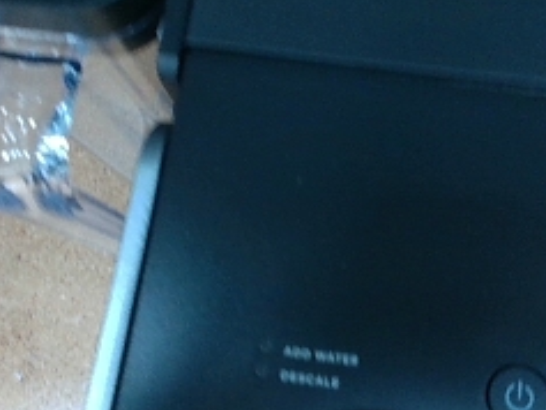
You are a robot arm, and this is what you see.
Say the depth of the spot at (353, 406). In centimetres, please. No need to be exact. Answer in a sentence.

From the viewpoint of this photo, the spot at (353, 406) is 14 cm away.

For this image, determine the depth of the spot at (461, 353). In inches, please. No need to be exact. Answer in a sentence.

From the lens, the spot at (461, 353) is about 5 in away.

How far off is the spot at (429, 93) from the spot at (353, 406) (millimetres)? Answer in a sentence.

Measured in 3D, the distance from the spot at (353, 406) to the spot at (429, 93) is 67 mm.

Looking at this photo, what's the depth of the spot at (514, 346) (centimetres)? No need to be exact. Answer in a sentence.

In this image, the depth of the spot at (514, 346) is roughly 14 cm.

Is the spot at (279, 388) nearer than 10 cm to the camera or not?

no

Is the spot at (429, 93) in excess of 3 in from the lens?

yes

